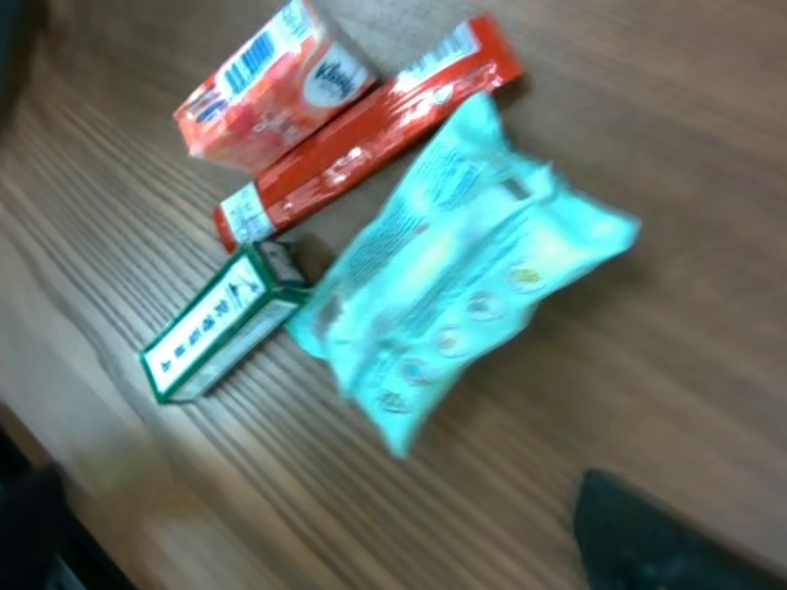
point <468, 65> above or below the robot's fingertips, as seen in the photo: above
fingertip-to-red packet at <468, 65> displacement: right by 2.3 inches / up by 2.6 inches / forward by 6.3 inches
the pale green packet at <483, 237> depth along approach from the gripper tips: 4.3 inches
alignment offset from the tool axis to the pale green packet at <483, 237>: right by 2.2 inches / up by 0.5 inches
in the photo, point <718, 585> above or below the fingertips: below
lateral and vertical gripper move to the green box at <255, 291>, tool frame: left by 1.2 inches / down by 1.1 inches
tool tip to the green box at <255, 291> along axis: 5.8 inches
